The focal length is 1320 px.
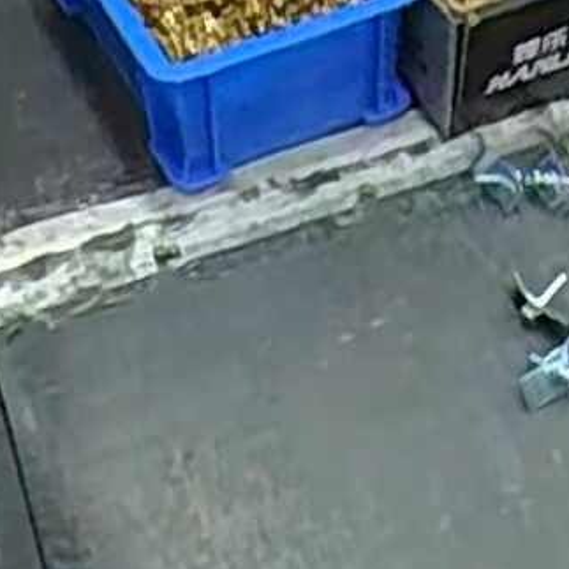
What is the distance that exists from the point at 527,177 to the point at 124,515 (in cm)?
17.5

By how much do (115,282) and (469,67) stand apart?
0.135m

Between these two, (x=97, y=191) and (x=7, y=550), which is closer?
(x=7, y=550)

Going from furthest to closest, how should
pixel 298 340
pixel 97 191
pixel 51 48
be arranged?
pixel 51 48
pixel 97 191
pixel 298 340

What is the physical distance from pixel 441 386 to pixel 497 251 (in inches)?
2.44

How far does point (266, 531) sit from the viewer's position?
14.01 inches

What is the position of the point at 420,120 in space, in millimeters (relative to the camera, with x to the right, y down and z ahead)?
(48, -57, 462)

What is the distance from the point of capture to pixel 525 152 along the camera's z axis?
0.450m

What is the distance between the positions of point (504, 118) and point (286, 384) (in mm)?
138

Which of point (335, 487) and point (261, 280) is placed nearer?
point (335, 487)

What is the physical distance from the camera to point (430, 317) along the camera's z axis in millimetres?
406

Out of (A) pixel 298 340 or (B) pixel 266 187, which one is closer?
(A) pixel 298 340

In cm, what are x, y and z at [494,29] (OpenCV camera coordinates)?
(6.8, -8.3, 42.5)

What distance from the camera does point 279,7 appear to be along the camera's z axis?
445 mm

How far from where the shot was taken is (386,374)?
1.274 ft

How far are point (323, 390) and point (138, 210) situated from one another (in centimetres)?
9.3

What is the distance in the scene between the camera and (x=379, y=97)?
457 millimetres

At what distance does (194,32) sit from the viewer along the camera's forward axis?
1.470 feet

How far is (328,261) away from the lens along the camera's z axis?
1.381 feet

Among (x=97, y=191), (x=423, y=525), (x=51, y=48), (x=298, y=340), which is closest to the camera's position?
(x=423, y=525)

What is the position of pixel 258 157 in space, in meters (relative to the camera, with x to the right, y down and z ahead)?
(-0.009, -0.043, 0.449)

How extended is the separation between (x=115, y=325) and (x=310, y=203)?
0.079 metres

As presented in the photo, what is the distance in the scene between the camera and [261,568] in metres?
0.348
